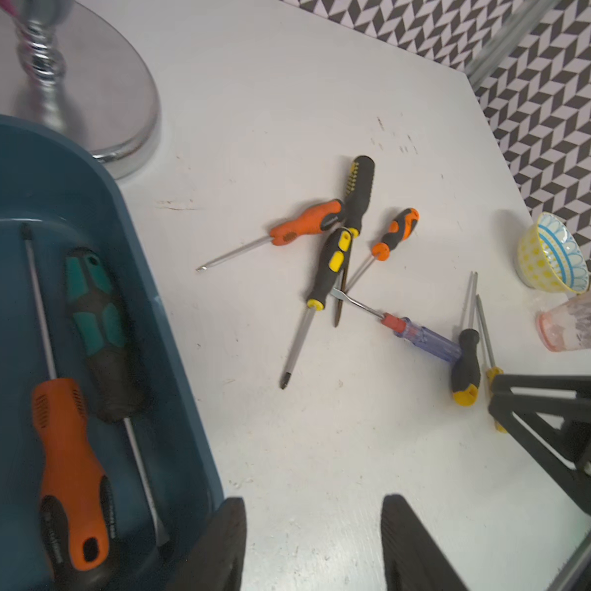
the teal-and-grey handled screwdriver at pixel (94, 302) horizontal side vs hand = left
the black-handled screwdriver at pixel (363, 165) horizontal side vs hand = right
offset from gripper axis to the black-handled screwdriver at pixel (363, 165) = right by 76 mm, up by 61 mm
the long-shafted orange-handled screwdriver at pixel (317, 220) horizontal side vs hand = right
